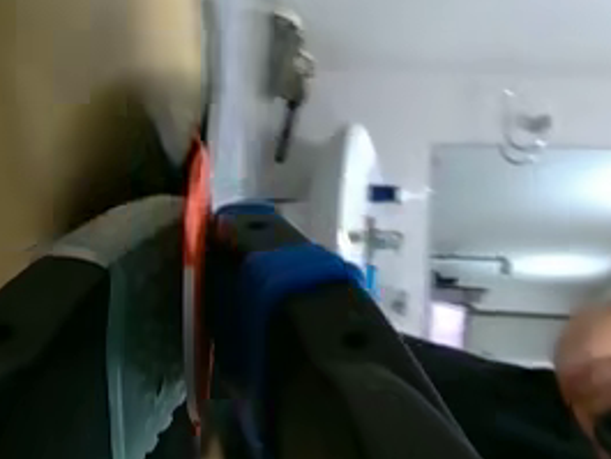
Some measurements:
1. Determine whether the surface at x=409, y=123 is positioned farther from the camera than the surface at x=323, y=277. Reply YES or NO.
YES
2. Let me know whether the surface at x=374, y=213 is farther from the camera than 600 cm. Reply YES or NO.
NO
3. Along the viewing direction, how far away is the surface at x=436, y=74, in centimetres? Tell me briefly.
231 cm, roughly.
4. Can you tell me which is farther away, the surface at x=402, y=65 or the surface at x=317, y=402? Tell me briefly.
The more distant is the surface at x=402, y=65.
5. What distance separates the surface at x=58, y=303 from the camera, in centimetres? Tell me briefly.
Approximately 9 cm.
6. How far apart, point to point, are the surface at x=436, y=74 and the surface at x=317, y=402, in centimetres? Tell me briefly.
It's about 228 cm.
